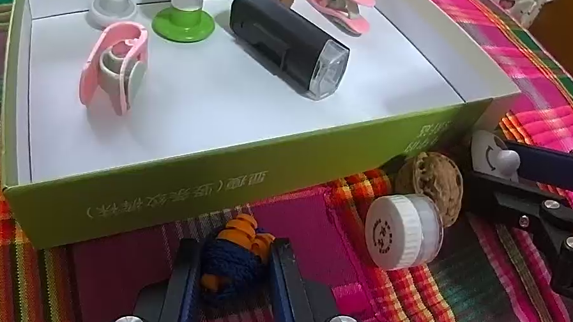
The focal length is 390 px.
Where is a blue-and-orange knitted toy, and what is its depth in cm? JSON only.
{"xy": [235, 257], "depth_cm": 11.5}
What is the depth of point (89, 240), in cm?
12.4
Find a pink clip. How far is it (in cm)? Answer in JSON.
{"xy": [338, 0], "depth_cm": 22.8}
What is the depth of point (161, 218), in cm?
12.9
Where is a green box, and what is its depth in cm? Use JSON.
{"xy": [214, 133], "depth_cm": 16.2}
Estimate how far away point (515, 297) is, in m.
0.13
